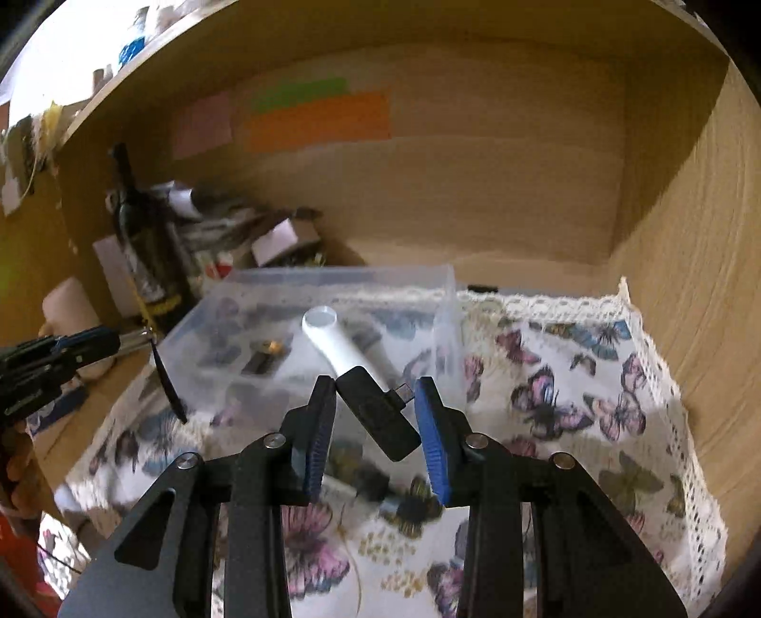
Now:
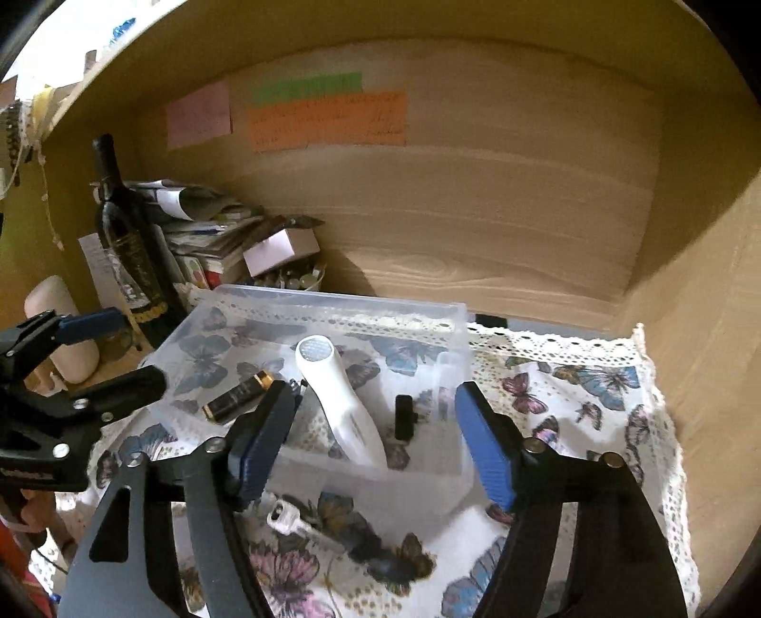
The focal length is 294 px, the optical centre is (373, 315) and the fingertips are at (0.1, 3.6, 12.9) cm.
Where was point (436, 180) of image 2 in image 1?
[419, 166]
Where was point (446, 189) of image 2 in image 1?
[430, 173]
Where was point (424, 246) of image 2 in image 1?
[415, 227]
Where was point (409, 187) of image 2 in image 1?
[396, 175]
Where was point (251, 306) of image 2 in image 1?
[260, 293]
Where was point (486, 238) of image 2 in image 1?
[470, 213]
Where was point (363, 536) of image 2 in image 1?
[373, 481]
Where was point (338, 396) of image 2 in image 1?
[345, 355]
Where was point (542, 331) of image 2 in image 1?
[531, 293]
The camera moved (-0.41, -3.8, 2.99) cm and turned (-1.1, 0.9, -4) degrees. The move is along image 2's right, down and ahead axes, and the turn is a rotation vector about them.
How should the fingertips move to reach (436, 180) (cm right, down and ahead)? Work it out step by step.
Same point in image 1: (419, 166)
Lens distortion: too large to triangulate
Estimated depth ≈ 30.1 cm
Right of the camera ≈ 7.1 cm
Down from the camera ≈ -15.2 cm
From the fingertips = (right, down, depth) - fingertips = (7.1, -15.2, 30.1) - (0.1, 3.6, 12.9) = (7.0, -18.8, 17.2) cm
If I closed now, would that point be between the fingertips? no
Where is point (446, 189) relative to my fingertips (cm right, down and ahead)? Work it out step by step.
Same point in image 1: (430, 173)
Lens distortion: too large to triangulate
Estimated depth ≈ 30.4 cm
Right of the camera ≈ 8.3 cm
Down from the camera ≈ -14.3 cm
From the fingertips = (right, down, depth) - fingertips = (8.3, -14.3, 30.4) - (0.1, 3.6, 12.9) = (8.2, -17.9, 17.5) cm
If I closed now, would that point be between the fingertips? no
